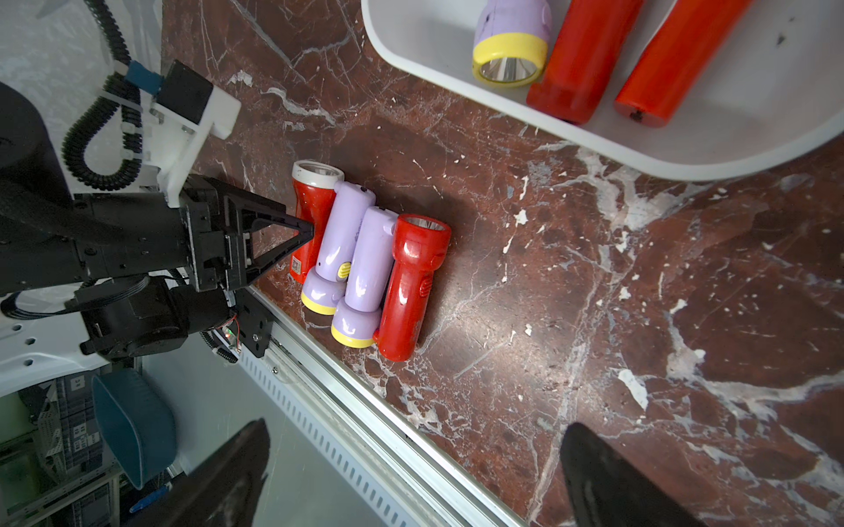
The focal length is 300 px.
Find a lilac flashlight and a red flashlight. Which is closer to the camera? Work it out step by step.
Lilac flashlight: pixel (356, 321), depth ≈ 27.0 cm
Red flashlight: pixel (423, 235), depth ≈ 22.1 cm
Comparison: 22.1 < 27.0
Closer: red flashlight
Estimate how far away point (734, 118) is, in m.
0.16
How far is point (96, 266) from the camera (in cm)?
19.9
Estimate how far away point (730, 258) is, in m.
0.17
